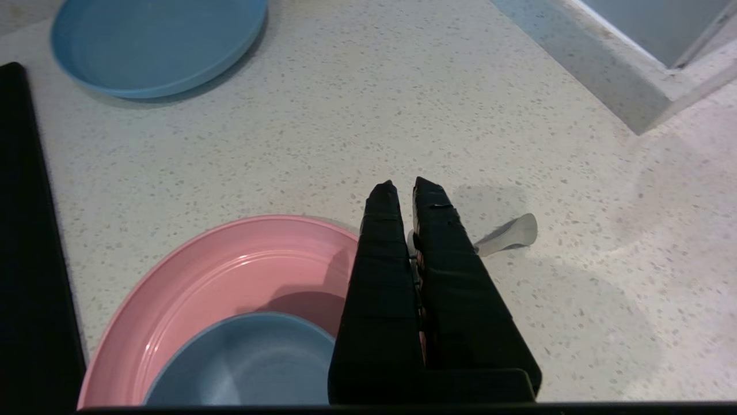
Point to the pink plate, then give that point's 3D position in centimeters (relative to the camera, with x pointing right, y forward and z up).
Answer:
(230,265), at (-9.3, 25.3, -3.6)

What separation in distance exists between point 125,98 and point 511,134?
33.8 cm

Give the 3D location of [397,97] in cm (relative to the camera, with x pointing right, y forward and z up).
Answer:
(2.5, 32.3, 9.9)

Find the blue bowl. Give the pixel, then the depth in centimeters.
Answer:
[248,363], 22.4 centimeters

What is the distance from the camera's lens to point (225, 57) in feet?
1.06

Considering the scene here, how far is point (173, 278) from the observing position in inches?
9.50

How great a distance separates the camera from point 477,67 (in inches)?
13.03

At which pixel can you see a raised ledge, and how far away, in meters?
(604, 74), 0.291 meters

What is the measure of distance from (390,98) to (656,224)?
21.9 cm

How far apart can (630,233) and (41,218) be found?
432mm

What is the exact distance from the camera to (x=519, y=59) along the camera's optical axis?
331 mm

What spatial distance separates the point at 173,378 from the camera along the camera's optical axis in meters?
0.19

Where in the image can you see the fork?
(508, 234)

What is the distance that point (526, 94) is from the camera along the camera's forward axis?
313 mm

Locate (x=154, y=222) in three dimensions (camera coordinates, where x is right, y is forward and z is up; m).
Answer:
(-0.163, 0.284, -0.008)

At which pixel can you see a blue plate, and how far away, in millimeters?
(155,46), 359 millimeters

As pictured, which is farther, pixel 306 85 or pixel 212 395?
pixel 306 85

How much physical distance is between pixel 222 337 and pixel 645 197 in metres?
0.29

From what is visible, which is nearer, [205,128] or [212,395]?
[212,395]

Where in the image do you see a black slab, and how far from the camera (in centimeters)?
[23,230], 28.1 centimeters

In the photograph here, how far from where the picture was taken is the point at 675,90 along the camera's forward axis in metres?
0.26

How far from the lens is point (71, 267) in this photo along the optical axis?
27.1 centimetres

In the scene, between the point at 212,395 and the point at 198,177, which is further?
the point at 198,177
